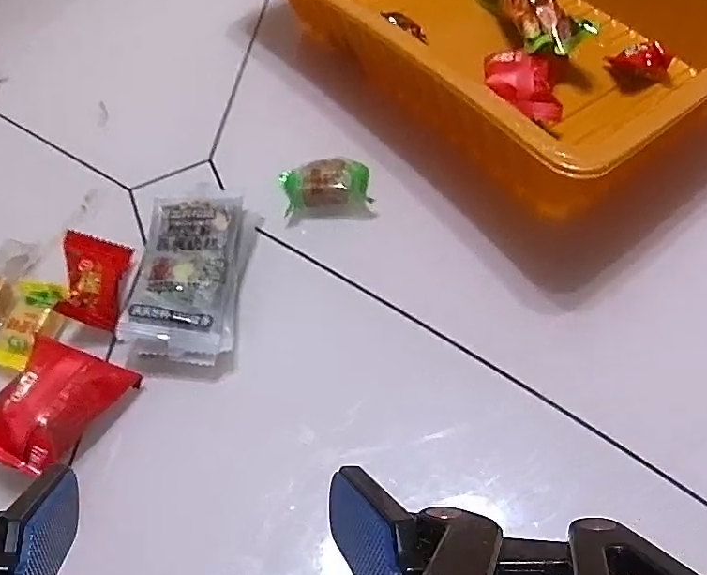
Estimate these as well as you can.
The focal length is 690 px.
How far does the camera sit from the green-wrapped sweet at pixel (325, 185), in cm?
32
Between point (544, 557) and point (195, 264), what's closest to the camera?
point (544, 557)
Would you say point (110, 370) sits under 11 cm away from the camera? Return a boolean.
false
The grey packet at pixel (188, 279) vs the large red packet at pixel (42, 405), which is nearer the lens?
large red packet
Please estimate how far the green-wrapped sweet at pixel (325, 185) lies from the yellow candy at pixel (19, 330). Give it in cm.
15
Estimate how far from the lens the small red packet at pixel (94, 279) is. Give it in cm.
29
Compared with the yellow candy at pixel (19, 330), is point (311, 157) closer to the camera? Return a boolean.
false
